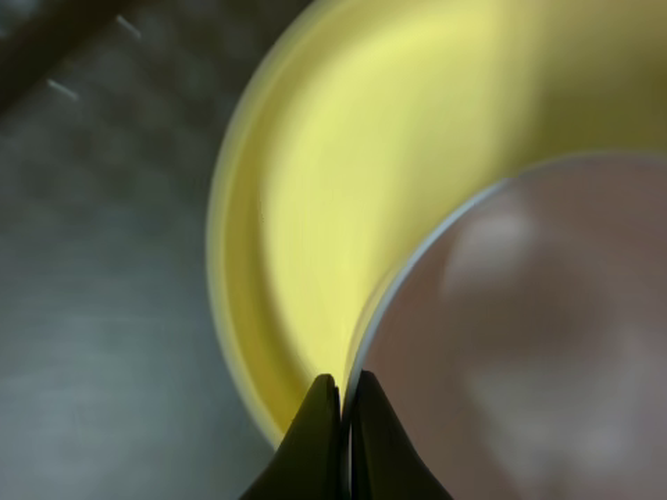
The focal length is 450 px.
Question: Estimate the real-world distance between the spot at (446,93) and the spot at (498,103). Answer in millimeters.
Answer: approximately 17 mm

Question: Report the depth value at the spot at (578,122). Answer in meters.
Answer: approximately 0.145 m

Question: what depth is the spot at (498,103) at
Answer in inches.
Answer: approximately 5.7 in

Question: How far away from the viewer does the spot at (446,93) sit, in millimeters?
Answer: approximately 146 mm

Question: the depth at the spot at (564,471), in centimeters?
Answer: approximately 13.2 cm

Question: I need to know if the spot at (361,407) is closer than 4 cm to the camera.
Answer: nope

